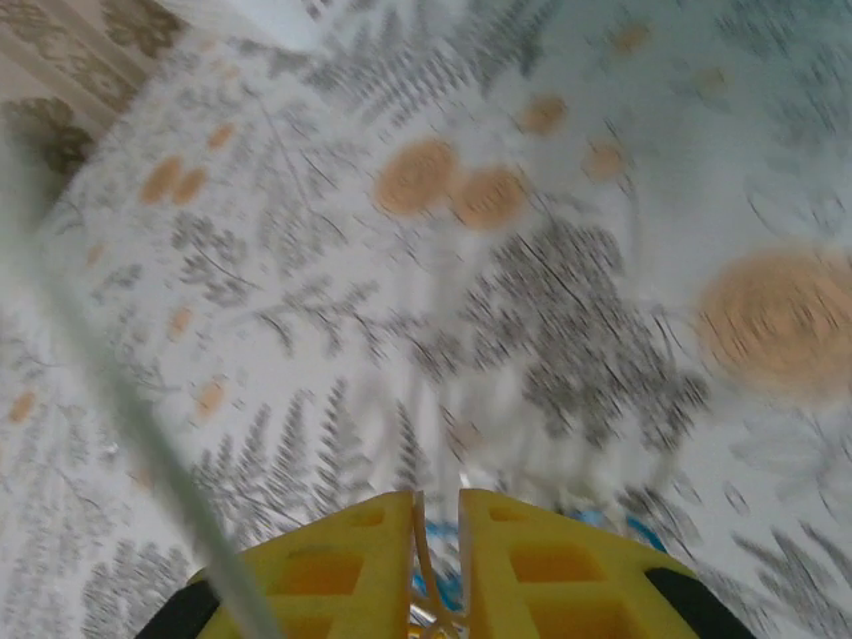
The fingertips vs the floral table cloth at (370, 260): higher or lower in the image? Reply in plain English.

The fingertips are lower in the image.

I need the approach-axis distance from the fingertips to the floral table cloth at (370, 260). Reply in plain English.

The axial distance from the jaws to the floral table cloth at (370, 260) is 134 millimeters.

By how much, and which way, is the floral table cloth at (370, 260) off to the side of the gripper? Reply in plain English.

To be in line with the floral table cloth at (370, 260), the fingertips should slide 24 millimeters to the left.

